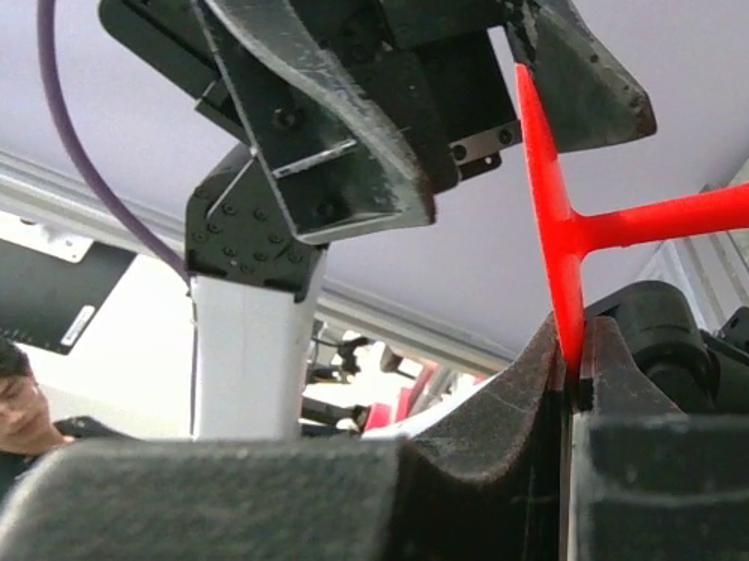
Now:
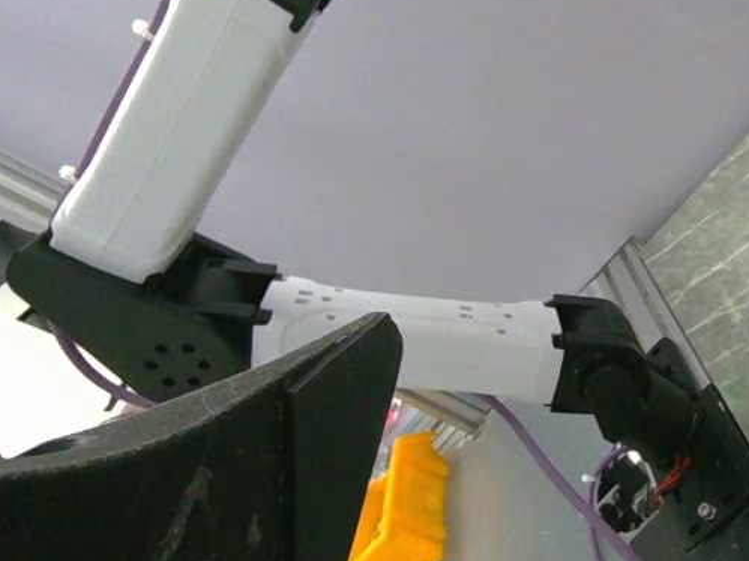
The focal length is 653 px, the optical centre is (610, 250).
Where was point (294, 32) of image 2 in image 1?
moved
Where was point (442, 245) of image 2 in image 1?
[500, 217]
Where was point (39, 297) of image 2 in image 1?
moved
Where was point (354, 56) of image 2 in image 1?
hidden
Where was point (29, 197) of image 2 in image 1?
[96, 215]
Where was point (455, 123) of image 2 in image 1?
hidden
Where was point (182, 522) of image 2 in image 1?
on the gripper
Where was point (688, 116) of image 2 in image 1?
out of view
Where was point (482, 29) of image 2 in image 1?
out of view
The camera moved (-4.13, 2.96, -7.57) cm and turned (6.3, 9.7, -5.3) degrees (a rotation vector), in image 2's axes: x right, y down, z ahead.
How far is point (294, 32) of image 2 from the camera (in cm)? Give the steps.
Match in image 1: it moved, so can't triangulate
Depth ≈ 32.6 cm
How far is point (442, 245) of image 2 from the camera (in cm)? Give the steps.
Match in image 1: (500, 217)
Lens distortion: small
Without the rotation = (500, 217) rotated by (-6.3, -9.7, 5.3) degrees = (382, 273)
Shift in x = 382 - 442 = -60 px
Pixels from centre = 382 - 610 = -228 px
Depth = (focal length * move right - pixels from centre * move ahead) / shift = (653 * (-4.13) - (-228) * (-7.57)) / (-60) = (-2696.89 - 1725.96) / (-60) = -4422.85 / (-60) = 73.7 cm
